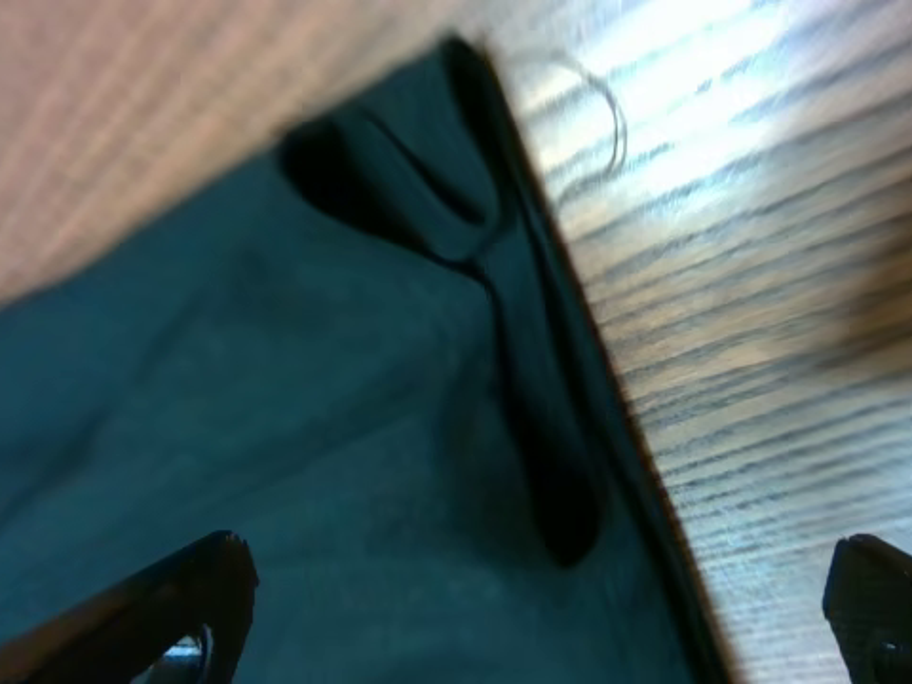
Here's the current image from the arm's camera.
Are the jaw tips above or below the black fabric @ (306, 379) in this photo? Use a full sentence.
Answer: In the photo, the jaw tips are below the black fabric @ (306, 379).
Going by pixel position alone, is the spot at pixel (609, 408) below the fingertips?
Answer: No.
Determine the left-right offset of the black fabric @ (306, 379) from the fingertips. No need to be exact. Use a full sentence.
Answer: Relative to the jaws, the side-to-side position of the black fabric @ (306, 379) is 7 cm to the left.
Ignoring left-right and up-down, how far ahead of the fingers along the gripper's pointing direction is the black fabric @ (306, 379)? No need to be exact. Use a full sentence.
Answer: The approach depth from the fingertips to the black fabric @ (306, 379) is about 8 cm.
